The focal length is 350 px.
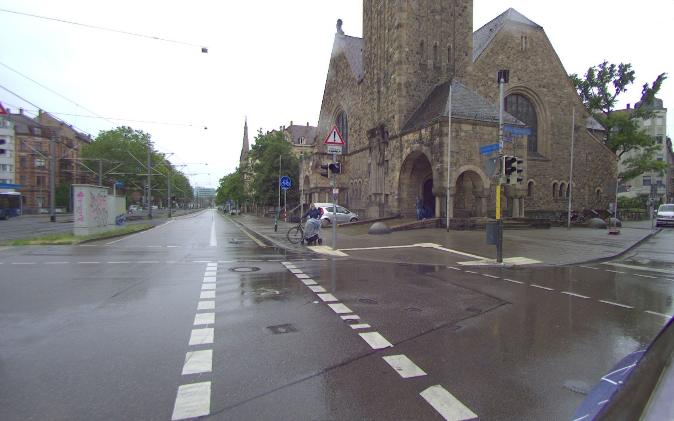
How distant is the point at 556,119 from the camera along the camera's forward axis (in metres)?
34.3

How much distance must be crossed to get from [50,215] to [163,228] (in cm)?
1637

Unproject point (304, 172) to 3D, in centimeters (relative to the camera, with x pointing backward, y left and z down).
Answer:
(-3942, 314, -366)

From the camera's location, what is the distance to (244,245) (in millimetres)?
14133

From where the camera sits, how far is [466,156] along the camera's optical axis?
22138 mm

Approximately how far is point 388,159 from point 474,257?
1816cm

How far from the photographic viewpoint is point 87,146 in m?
79.0

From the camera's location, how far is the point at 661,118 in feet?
203

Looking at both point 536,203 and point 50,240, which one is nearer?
point 50,240

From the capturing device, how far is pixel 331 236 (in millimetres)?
18289

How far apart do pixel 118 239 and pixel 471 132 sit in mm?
20333

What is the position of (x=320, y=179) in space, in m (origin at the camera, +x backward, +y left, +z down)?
(-35.38, 1.24, -2.64)

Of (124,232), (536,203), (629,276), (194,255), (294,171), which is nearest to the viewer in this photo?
(629,276)

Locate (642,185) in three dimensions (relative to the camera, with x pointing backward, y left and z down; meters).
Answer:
(-63.29, -56.30, -3.76)

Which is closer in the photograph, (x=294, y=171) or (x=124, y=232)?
(x=124, y=232)

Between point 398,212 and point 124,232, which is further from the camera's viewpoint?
point 398,212

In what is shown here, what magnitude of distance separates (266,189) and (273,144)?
6201mm

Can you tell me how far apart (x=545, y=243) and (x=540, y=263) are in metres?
4.64

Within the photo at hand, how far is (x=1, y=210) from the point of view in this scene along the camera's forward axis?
38.0 m

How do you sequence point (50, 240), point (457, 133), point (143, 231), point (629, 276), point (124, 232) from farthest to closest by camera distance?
point (457, 133) > point (143, 231) > point (124, 232) > point (50, 240) > point (629, 276)

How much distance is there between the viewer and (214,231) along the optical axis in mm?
21935

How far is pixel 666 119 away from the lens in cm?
6174

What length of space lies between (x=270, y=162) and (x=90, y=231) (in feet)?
115
